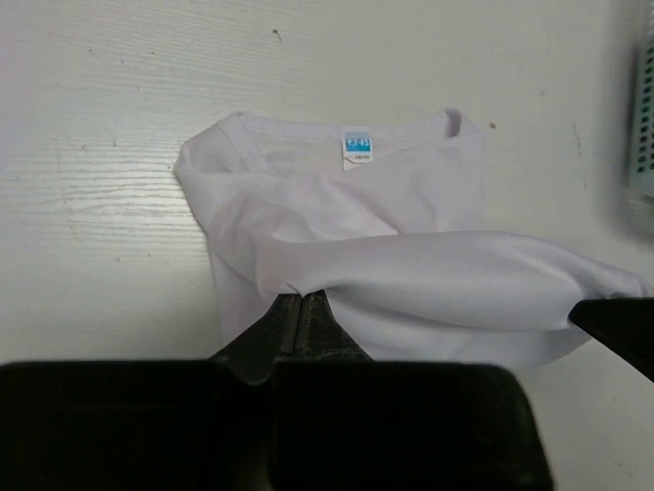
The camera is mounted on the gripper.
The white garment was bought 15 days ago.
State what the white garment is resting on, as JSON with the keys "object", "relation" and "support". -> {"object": "white garment", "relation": "on", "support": "white table surface"}
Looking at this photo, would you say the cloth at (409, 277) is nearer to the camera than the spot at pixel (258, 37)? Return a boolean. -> True
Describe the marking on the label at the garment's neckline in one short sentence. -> The white label has a blue patch with pale lettering on it.
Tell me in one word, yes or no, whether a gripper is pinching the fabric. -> Yes
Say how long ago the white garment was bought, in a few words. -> 15 days ago
